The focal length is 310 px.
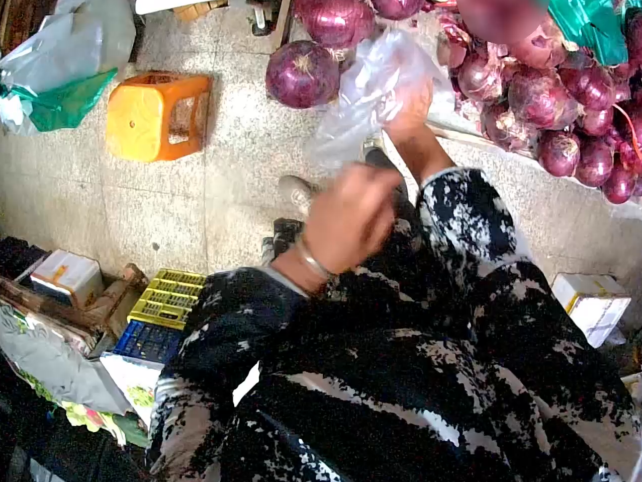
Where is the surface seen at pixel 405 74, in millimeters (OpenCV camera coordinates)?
(94, -197, 318)

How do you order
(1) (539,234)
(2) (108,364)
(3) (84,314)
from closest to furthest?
(2) (108,364) < (3) (84,314) < (1) (539,234)

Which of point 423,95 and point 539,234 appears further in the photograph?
point 539,234

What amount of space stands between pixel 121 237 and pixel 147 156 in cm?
76.4

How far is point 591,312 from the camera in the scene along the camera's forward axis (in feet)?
3.850

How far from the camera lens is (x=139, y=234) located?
1.368m

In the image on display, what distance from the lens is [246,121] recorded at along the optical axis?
1.088m

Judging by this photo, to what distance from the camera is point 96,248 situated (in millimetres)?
1449

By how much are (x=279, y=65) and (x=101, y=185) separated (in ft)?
4.504

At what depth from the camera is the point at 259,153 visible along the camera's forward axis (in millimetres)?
1148

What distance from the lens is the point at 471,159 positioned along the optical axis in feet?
3.634

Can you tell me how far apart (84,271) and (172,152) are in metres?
1.155

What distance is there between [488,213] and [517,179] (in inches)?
42.86

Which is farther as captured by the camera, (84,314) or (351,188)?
(84,314)

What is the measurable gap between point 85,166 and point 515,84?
1707 mm

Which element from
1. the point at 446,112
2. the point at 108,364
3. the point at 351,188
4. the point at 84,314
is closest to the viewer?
the point at 351,188

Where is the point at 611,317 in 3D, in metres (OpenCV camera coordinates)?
(1.706, 0.482, 1.188)

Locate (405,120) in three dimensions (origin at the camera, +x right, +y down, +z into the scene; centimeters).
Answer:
(10.3, -15.1, 35.6)

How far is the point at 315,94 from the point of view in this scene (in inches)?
14.34

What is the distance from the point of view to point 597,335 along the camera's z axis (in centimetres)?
126.3

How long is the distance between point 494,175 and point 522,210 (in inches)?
10.20

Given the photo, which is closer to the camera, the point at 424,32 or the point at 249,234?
the point at 424,32

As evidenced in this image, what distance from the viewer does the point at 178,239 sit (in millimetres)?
1366
